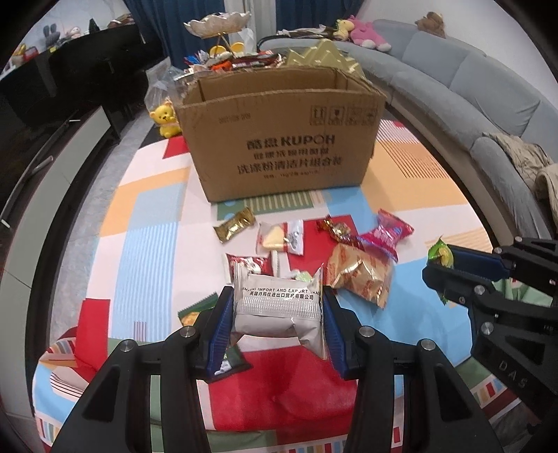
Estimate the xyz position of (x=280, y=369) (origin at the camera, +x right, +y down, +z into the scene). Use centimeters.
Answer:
(0.4, 13.3, 18.6)

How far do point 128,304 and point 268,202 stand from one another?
24.2 centimetres

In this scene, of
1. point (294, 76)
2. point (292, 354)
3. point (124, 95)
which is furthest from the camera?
point (124, 95)

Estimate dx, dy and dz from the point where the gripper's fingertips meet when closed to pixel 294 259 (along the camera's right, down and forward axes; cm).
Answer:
(2.2, -0.8, 12.0)

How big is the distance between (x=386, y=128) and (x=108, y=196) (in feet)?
4.37

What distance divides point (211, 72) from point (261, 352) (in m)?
0.47

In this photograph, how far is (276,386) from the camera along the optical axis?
0.18 metres

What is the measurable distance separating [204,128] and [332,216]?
0.20m

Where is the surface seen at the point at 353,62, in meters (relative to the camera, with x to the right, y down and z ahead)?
(0.166, -0.377, 0.326)

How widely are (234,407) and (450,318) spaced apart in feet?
0.91

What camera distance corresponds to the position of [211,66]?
1.519 feet

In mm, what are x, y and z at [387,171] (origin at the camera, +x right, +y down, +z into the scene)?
(197, -116, 332)

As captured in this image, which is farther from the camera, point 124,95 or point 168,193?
point 124,95

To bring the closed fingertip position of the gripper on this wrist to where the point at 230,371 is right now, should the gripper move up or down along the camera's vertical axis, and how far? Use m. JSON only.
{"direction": "down", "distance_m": 0.098}

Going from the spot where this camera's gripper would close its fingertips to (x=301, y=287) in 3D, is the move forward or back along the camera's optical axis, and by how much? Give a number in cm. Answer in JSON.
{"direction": "back", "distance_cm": 2.7}

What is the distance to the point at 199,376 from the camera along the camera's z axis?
6.3cm

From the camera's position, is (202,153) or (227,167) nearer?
(202,153)

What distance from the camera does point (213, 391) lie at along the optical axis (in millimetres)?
172

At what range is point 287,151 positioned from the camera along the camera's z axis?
0.786 ft

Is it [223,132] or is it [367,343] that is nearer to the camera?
[367,343]

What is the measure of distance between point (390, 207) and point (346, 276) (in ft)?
0.52

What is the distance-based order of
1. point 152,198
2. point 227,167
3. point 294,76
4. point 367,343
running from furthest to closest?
point 152,198 > point 294,76 > point 227,167 > point 367,343

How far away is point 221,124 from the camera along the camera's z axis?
196mm

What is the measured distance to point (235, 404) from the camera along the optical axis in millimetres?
165

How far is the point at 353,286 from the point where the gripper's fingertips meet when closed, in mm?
111

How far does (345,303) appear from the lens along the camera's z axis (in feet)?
0.72

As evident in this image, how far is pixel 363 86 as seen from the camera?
0.22 meters
